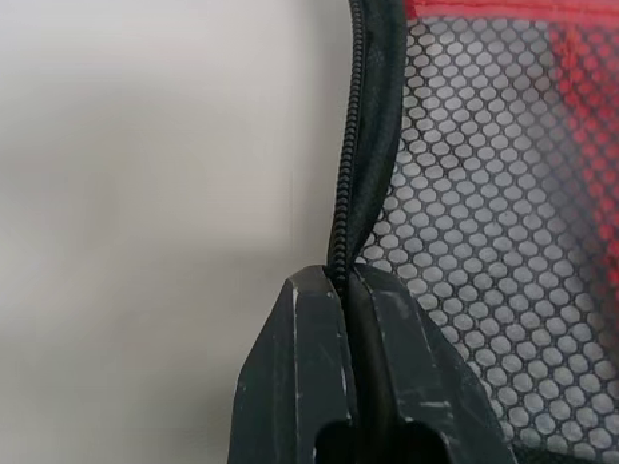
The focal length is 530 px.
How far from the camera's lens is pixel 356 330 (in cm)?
7.8

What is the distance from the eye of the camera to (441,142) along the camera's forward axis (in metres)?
0.115

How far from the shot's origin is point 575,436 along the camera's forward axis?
0.088m

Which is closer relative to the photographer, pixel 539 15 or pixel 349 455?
pixel 349 455

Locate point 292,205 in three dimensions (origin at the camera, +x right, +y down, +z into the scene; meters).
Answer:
(-0.004, -0.006, 0.123)

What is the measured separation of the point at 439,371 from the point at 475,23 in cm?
9.4

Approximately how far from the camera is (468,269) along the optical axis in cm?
10.2

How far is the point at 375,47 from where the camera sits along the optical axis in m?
0.118

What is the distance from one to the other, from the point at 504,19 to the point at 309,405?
0.108m

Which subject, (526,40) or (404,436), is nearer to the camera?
(404,436)

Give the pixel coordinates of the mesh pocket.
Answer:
[506, 222]

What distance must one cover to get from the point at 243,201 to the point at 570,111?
0.075 metres

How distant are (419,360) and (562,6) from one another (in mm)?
103

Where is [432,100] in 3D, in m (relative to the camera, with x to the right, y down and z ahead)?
(0.028, -0.029, 0.120)

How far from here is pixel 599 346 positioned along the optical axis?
9.4 cm

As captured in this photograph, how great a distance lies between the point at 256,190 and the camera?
122mm

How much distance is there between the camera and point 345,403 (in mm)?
62
